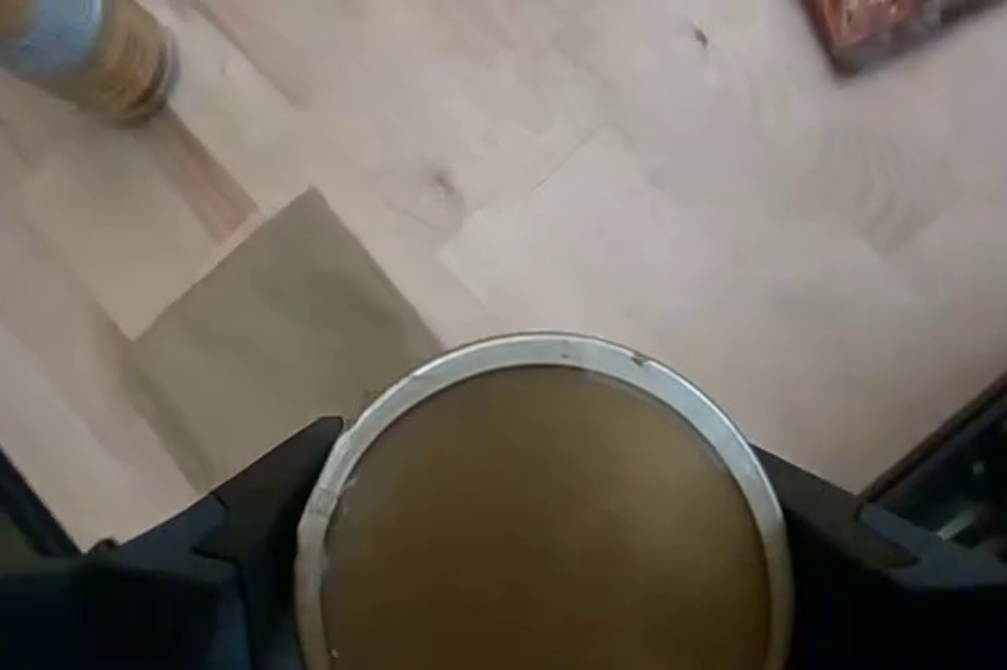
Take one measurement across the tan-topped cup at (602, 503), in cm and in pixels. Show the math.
Real size ≈ 5.5 cm
Opposite edges: (308, 503), (777, 503)
Apparent size = 777 - 308 = 469 px
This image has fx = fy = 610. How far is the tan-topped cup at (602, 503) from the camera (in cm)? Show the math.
Depth = focal length * real size / apparent size = 610 * 5.5 / 469 = 7.2 cm
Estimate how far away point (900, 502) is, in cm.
24.1
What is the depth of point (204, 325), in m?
0.28
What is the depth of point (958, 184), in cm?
25.6
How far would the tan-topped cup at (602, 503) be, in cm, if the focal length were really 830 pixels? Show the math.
Depth = focal length * real size / apparent size = 830 * 5.5 / 469 = 9.7 cm
